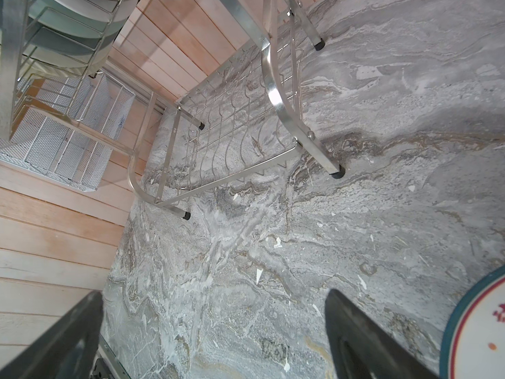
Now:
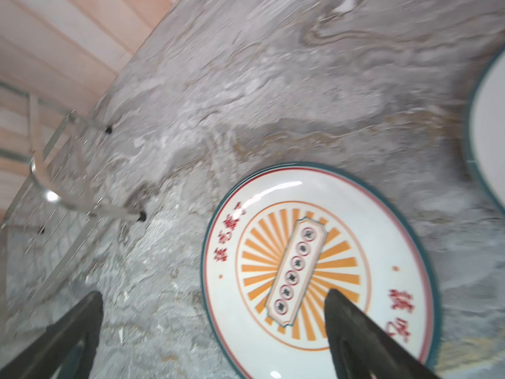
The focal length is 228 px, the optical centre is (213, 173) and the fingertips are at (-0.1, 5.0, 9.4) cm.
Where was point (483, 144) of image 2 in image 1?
out of view
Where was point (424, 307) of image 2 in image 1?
out of view
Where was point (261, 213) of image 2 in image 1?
out of view
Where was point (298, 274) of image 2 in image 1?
out of view
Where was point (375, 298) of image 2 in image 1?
out of view
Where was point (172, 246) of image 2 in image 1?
[379, 234]
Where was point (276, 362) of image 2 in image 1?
out of view
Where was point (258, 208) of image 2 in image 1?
out of view
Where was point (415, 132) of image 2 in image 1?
out of view
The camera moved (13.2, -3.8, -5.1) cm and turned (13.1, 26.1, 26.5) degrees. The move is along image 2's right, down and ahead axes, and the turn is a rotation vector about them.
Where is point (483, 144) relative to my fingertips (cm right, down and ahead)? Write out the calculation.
In image 1: out of view, so can't triangulate
Depth by eye ≈ 15.8 cm
Right of the camera ≈ 18.8 cm
Down from the camera ≈ -1.8 cm
Offset = (right, down, depth) - fingertips = (18.8, -1.8, 15.8) - (-0.1, 5.0, 9.4) = (18.9, -6.8, 6.4) cm
Between the fingers? no
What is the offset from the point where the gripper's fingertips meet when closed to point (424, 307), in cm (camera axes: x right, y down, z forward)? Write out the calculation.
In image 1: out of view, so can't triangulate
Depth by eye ≈ 15.6 cm
Right of the camera ≈ 14.5 cm
Down from the camera ≈ 8.6 cm
Offset = (right, down, depth) - fingertips = (14.5, 8.6, 15.6) - (-0.1, 5.0, 9.4) = (14.6, 3.6, 6.2) cm
Between the fingers? no
